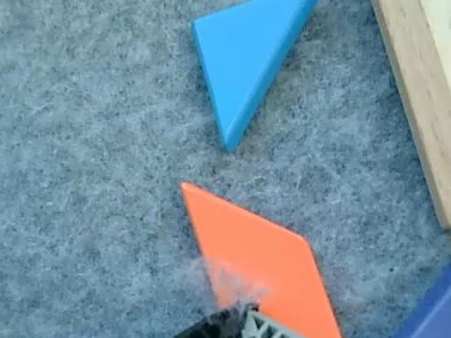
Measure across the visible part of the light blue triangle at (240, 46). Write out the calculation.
Physical span ≈ 2.5 cm
Endpoints: (195, 21), (279, 68)
Apparent span = √((279 - 195)² + (68 - 21)²) = 96 px
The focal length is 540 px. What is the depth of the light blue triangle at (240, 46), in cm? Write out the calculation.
Depth = focal length · physical span / apparent span = 540 · 2.5 / 96 = 14.1 cm
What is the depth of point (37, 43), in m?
0.153
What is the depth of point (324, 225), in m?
0.136
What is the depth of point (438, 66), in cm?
12.6
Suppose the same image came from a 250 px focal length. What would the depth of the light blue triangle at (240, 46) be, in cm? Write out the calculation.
Depth = focal length · physical span / apparent span = 250 · 2.5 / 96 = 6.5 cm
